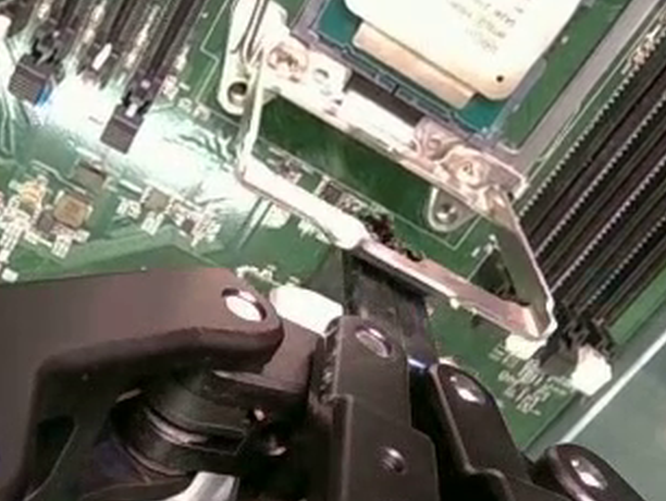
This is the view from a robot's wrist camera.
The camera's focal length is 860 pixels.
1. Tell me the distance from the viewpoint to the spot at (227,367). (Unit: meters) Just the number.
0.109
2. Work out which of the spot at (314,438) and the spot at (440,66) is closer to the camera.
spot at (314,438)
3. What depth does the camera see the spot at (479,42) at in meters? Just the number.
0.183
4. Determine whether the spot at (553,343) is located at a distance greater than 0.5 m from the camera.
No.
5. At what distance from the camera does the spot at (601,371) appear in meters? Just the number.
0.210
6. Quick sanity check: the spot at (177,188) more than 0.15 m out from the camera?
Yes.
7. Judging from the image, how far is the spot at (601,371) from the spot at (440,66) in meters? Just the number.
0.084
